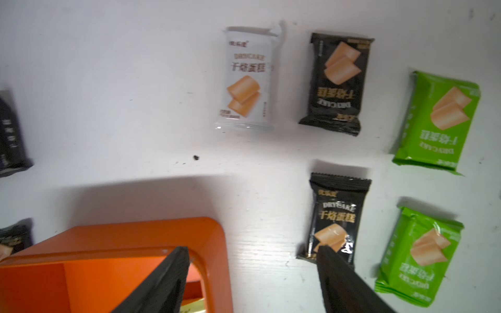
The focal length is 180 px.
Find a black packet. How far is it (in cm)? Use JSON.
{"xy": [334, 101], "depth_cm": 15.1}
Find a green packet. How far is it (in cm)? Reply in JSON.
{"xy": [425, 239], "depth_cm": 15.4}
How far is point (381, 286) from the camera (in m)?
0.162
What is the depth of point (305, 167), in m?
0.171
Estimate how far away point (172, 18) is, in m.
0.169
